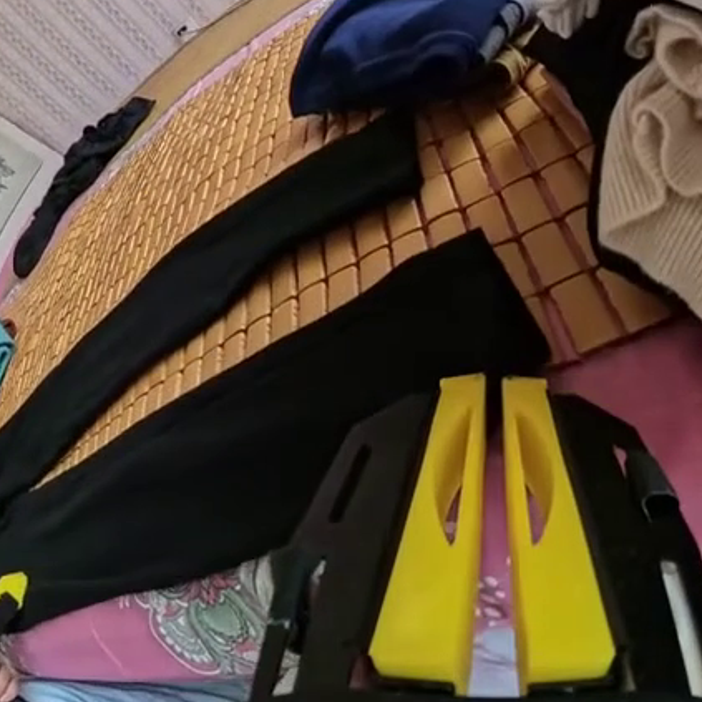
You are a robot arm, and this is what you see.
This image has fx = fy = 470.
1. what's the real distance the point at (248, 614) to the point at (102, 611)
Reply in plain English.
The straight-line distance between the point at (248, 614) and the point at (102, 611) is 0.161m.
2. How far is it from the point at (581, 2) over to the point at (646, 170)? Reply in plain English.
The segment joining the point at (581, 2) and the point at (646, 170) has a length of 0.095m.
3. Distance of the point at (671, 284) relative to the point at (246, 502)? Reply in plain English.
The vector from the point at (246, 502) to the point at (671, 284) has a length of 0.210m.
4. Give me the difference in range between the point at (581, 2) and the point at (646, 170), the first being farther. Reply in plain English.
The camera's distance to the point at (581, 2) is greater than its distance to the point at (646, 170) by 0.036m.
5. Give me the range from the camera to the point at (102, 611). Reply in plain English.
The range from the camera to the point at (102, 611) is 0.301m.
